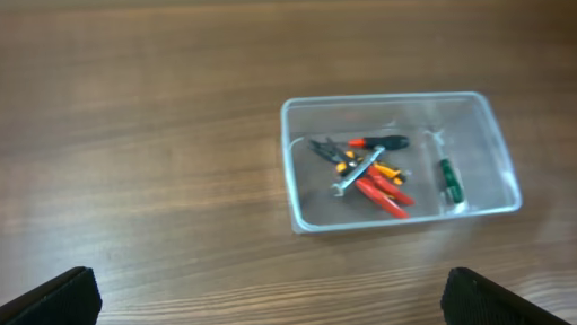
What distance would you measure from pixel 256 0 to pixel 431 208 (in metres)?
0.48

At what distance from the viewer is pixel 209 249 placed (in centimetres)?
51.6

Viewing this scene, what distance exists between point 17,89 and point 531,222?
85.0 centimetres

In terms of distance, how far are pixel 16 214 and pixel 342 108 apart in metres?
0.48

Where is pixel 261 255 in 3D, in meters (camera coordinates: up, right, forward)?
(-0.132, -0.039, 0.524)

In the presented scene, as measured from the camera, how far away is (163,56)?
615 mm

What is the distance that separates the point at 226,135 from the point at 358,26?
1.108ft

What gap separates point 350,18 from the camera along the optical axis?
0.70m

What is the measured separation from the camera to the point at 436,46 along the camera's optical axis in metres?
0.70

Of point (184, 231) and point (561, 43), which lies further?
point (561, 43)

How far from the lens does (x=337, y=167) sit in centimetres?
57.8

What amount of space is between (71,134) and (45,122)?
0.153ft

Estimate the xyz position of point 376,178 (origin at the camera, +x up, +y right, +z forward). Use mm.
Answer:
(-25, 133, 563)

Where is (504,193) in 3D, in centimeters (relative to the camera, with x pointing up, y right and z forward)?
(-4.4, 30.3, 52.6)

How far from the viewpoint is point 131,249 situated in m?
0.50

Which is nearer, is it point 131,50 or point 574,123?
point 131,50

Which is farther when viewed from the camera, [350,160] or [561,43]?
[561,43]

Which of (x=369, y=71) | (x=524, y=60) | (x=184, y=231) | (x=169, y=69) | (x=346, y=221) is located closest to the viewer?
(x=184, y=231)

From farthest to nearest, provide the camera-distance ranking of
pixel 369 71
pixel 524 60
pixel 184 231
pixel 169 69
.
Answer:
1. pixel 524 60
2. pixel 369 71
3. pixel 169 69
4. pixel 184 231

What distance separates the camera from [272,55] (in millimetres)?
647

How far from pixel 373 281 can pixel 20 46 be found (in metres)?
0.68

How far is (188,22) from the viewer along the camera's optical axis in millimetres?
647

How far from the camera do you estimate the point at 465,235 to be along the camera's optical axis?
0.58 m
